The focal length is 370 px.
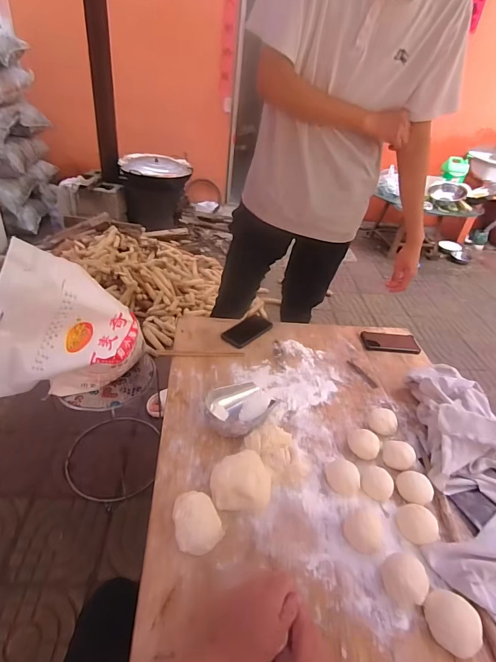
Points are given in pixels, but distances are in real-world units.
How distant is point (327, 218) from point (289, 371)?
0.46 metres

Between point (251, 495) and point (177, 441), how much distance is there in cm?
20.8

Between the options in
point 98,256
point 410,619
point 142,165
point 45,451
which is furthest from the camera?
point 142,165

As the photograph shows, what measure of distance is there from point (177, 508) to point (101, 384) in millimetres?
525

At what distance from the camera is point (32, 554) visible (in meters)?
1.08

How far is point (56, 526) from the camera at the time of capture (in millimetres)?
1145

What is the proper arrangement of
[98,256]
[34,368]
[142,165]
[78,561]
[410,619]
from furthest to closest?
1. [142,165]
2. [98,256]
3. [78,561]
4. [34,368]
5. [410,619]

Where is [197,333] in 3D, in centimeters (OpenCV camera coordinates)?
(-14.3, 0.6, 105.5)

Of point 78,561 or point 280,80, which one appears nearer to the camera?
point 280,80

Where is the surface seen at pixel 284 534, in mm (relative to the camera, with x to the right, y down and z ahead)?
(63, 351, 637)

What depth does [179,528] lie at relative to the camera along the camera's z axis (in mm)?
602

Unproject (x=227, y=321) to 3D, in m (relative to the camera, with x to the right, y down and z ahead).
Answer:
(-0.062, -0.029, 1.119)

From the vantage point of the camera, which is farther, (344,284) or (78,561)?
(344,284)

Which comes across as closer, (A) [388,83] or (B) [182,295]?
(A) [388,83]

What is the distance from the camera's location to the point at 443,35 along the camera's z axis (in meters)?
0.86

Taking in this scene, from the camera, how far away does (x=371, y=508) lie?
0.71m

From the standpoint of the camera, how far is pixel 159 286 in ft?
6.95

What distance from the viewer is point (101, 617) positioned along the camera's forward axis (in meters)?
0.59

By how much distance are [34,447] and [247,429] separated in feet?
3.34

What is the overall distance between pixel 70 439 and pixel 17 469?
0.19 metres

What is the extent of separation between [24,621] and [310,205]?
4.410ft

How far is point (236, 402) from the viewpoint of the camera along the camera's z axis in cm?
85.5

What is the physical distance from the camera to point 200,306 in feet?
7.12
